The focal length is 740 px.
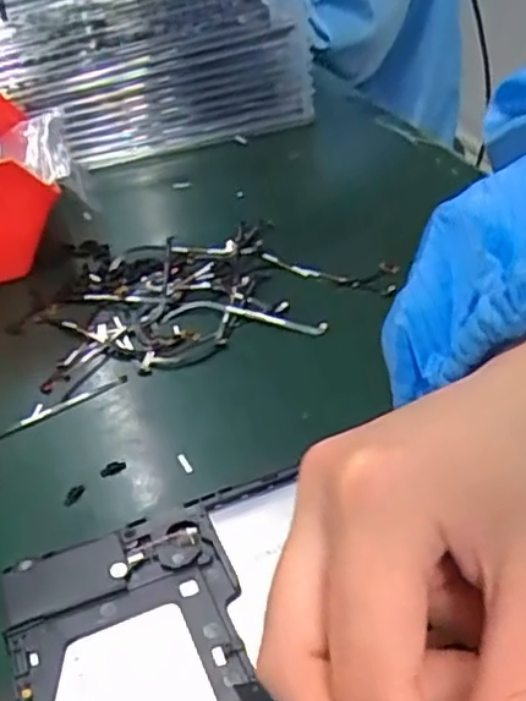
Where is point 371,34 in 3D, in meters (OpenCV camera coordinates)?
(0.093, -0.272, 0.713)

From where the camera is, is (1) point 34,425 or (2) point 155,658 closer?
(2) point 155,658

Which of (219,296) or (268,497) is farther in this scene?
(219,296)

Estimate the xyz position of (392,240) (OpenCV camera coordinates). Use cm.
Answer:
(10.4, -8.7, 63.6)

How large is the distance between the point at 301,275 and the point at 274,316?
0.120 ft

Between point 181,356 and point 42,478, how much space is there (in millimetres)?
89

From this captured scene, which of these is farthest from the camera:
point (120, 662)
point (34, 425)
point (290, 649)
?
point (34, 425)

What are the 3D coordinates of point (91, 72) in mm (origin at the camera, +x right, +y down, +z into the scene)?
(-107, -168, 485)

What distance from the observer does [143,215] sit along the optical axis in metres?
0.49

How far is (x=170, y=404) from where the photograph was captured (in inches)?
12.51

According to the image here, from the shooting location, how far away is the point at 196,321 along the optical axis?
1.191 ft

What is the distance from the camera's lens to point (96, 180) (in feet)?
1.66

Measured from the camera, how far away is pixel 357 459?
15.6 centimetres

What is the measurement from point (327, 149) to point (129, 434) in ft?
1.04

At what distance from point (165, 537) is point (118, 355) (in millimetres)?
147

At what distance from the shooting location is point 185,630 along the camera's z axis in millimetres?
197

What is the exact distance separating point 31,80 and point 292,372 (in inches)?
11.19

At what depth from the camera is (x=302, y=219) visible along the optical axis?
0.59 m

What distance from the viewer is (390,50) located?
798 millimetres

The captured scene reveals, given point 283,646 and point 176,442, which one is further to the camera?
point 176,442

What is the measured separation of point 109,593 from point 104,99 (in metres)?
0.36

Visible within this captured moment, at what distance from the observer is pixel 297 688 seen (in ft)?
0.50

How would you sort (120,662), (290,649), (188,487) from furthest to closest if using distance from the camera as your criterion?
(188,487) → (120,662) → (290,649)
